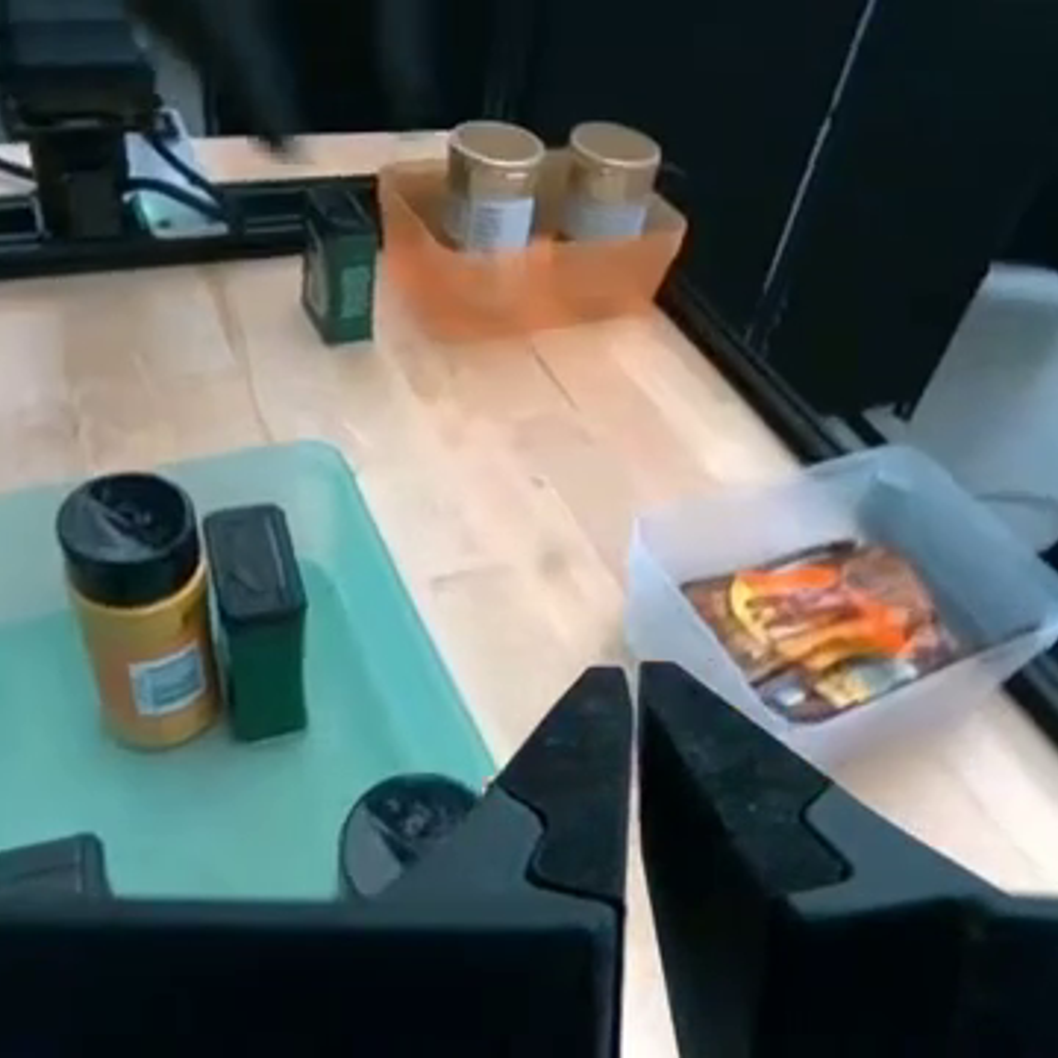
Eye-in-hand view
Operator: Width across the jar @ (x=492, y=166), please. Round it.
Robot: ~5 centimeters
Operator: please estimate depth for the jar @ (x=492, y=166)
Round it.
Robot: ~55 centimeters
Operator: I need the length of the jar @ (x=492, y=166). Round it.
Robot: ~8 centimeters
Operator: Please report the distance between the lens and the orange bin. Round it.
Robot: ~59 centimeters
